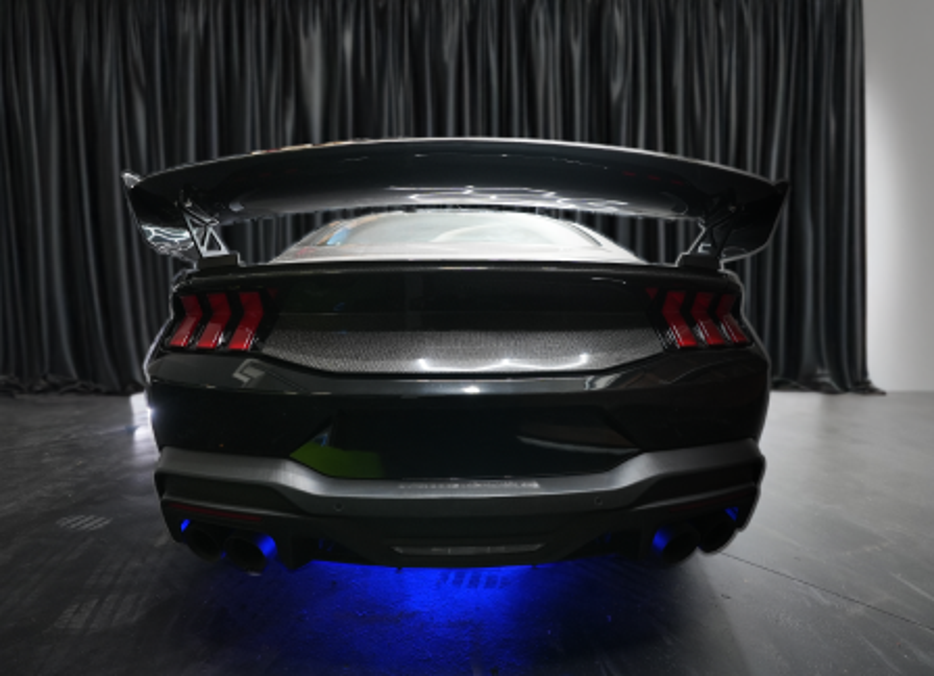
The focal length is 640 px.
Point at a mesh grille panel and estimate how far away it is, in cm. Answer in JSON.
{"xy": [459, 349], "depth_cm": 182.4}
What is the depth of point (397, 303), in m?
1.846
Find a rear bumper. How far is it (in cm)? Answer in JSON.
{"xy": [457, 505], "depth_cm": 173.0}
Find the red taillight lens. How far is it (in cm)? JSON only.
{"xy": [247, 322], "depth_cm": 191.8}
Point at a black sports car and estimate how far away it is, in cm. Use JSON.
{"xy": [455, 357], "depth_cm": 181.1}
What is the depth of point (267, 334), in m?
1.884
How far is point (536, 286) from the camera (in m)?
1.880
